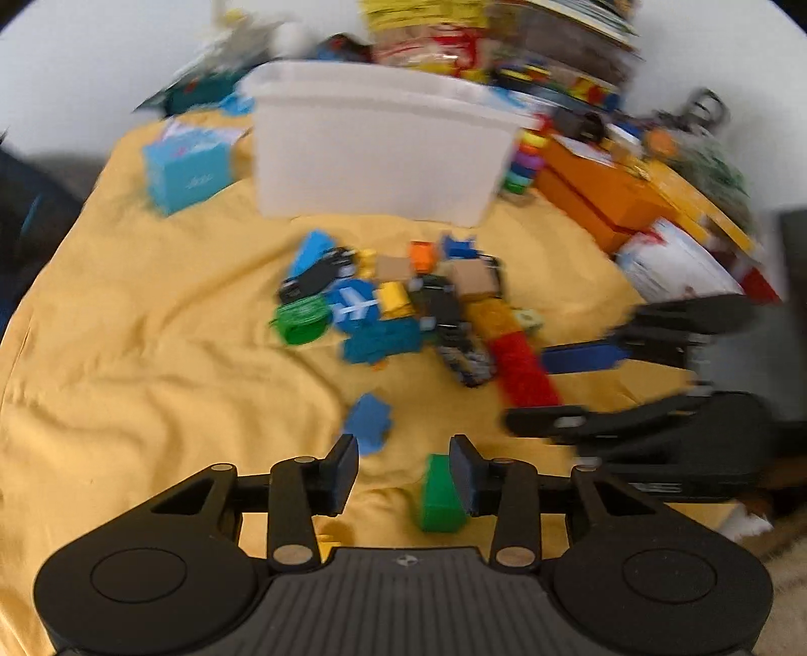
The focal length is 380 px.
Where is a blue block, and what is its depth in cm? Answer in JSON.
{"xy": [370, 421], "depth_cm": 21.4}
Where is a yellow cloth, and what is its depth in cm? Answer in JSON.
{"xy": [151, 328], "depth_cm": 22.7}
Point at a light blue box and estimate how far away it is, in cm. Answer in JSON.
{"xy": [188, 168], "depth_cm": 31.1}
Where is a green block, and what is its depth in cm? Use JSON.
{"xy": [441, 496], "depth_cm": 17.6}
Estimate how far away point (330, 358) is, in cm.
25.1
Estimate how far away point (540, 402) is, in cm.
23.6
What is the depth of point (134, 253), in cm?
26.6
